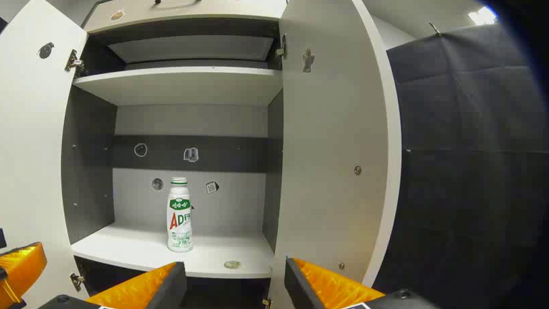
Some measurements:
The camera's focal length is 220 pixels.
Q1. Give me the range from the camera to point 60,210. In mm, please.
A1. 268 millimetres

Q2. Checking: how far is point 80,91 from my camera right now in mm?
A2. 340 millimetres

Q3. What is the depth value of point 141,220 in mm?
A3. 580 millimetres

Q4. need distance point 80,91 to point 319,144
In mm, please.
A4. 536 millimetres

Q5. Looking at this photo, is point 297,49 farther from the camera than point 319,144? Answer yes or no.
A5. Yes

Q6. Checking: how far is point 322,152 from my camera right now in mm?
A6. 241 millimetres

